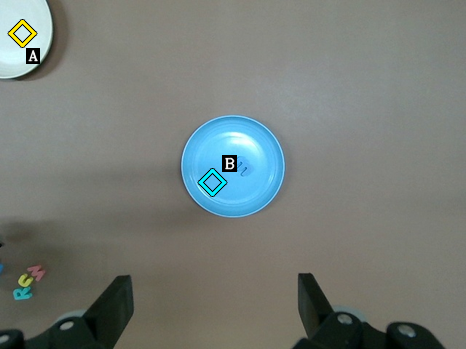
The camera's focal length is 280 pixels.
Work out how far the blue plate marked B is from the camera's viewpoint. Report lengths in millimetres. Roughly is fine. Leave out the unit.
563
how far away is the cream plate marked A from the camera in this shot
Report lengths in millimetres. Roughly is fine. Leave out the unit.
532
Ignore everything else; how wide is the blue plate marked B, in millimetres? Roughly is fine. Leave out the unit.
199
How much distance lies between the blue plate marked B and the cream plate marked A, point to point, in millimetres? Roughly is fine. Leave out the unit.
461
